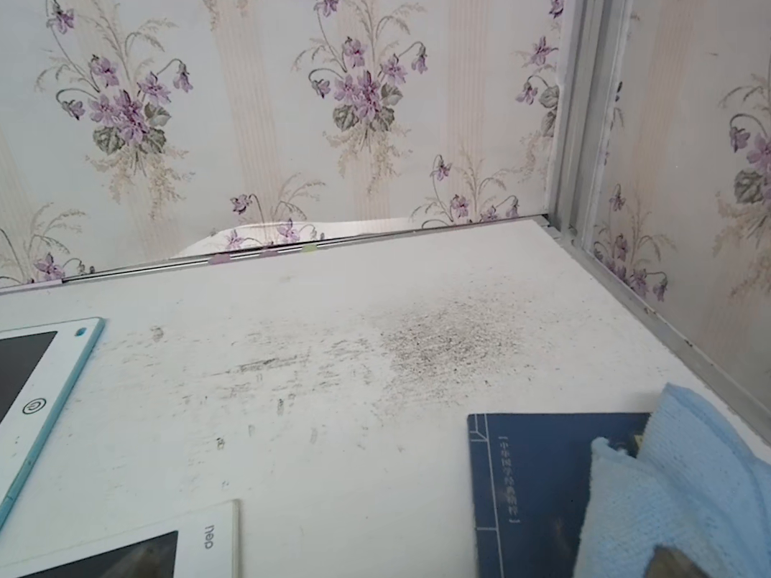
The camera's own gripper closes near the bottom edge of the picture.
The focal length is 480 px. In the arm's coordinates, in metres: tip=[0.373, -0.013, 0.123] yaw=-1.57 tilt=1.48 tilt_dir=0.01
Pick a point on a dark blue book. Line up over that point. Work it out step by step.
Dark blue book: pixel (529, 502)
Where the gripper would land: below the image
Error right in the image ~ 0.059 m
Error up in the image ~ 0.096 m
Image right, in the arm's axes = (cos(yaw), sin(yaw)) = (cos(-1.57), sin(-1.57)) = (0.001, -1.000)
Image up, in the arm's axes = (-sin(yaw), cos(yaw)) = (1.000, 0.001)
Move = error right * image right + error up * image up = 0.059 * (0.001, -1.000) + 0.096 * (1.000, 0.001) = (0.096, -0.059) m
Target = tip + move = (0.373, -0.013) + (0.096, -0.059) = (0.469, -0.072) m
Length of the move = sqrt(0.096**2 + (-0.059)**2) = 0.113 m
Lined up already (within 0.02 m)? 0.113 >= 0.02, so no
